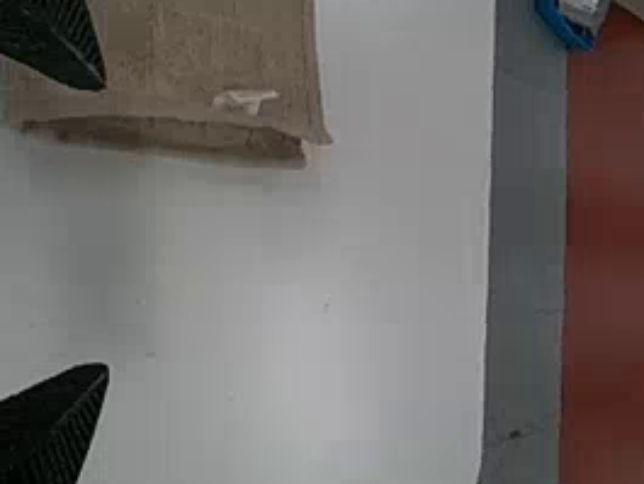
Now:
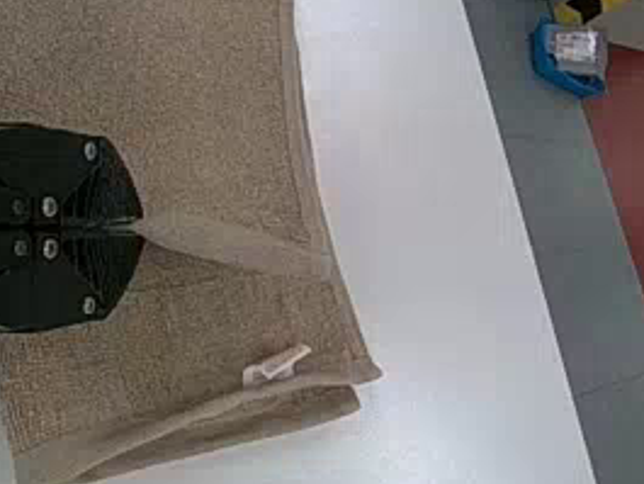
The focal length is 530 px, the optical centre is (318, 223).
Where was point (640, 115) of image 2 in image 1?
[616, 81]
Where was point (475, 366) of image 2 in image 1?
[420, 200]
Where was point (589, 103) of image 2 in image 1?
[574, 57]
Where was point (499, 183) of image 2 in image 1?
[484, 55]
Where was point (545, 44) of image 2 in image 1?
out of view
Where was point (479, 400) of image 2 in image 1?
[416, 228]
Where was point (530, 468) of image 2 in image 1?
[442, 294]
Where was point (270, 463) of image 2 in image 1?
[235, 217]
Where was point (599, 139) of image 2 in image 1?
[572, 93]
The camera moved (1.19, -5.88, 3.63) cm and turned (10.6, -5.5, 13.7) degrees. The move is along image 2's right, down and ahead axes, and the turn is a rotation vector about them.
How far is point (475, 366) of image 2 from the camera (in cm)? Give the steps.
In image 1: (420, 200)
Lens distortion: small
With the camera's turn undone = (420, 200) rotated by (-10.6, 5.5, -13.7) degrees = (477, 268)
Disparity in y = 268 - 366 = -98 px
Pixels from centre = 268 - 223 = 45 px
Depth = (focal length · move down - pixels from centre · move ahead) / disparity = (530 · (-5.88) - 45 · 3.63) / (-98) = (-3116.4 - 163.35) / (-98) = -3279.75 / (-98) = 33.5 cm
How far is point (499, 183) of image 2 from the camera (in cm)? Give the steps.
In image 1: (484, 55)
Lens distortion: small
With the camera's turn undone = (484, 55) rotated by (-10.6, 5.5, -13.7) degrees = (499, 114)
Disparity in y = 114 - 183 = -69 px
Pixels from centre = 114 - 223 = -109 px
Depth = (focal length · move down - pixels from centre · move ahead) / disparity = (530 · (-5.88) - (-109) · 3.63) / (-69) = (-3116.4 - (-395.67)) / (-69) = -2720.73 / (-69) = 39.4 cm
